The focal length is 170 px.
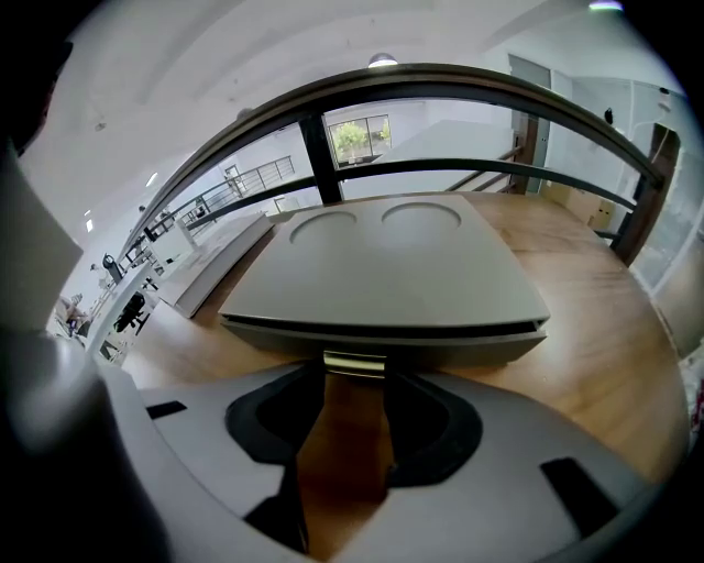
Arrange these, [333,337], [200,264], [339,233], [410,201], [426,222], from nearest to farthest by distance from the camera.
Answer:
1. [333,337]
2. [426,222]
3. [339,233]
4. [410,201]
5. [200,264]

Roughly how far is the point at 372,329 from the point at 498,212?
12.64 inches

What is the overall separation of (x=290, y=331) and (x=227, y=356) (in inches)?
4.56

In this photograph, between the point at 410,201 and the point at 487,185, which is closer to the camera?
the point at 410,201

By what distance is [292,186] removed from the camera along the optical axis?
43.0 cm

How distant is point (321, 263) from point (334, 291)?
3.3cm

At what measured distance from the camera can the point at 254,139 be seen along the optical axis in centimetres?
32.6

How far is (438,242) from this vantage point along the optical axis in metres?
0.122

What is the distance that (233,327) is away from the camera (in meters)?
0.121

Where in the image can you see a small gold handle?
[355,361]

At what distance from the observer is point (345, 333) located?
0.311ft

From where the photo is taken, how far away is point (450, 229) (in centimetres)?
12.2

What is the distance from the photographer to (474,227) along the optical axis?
11.8 centimetres

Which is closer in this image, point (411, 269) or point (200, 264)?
point (411, 269)

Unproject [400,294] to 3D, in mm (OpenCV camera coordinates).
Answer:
(30, 8, 103)

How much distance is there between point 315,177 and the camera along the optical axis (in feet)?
1.313

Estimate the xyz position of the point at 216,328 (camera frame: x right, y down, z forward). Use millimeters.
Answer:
(-181, 62, 180)

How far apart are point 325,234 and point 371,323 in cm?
10.8
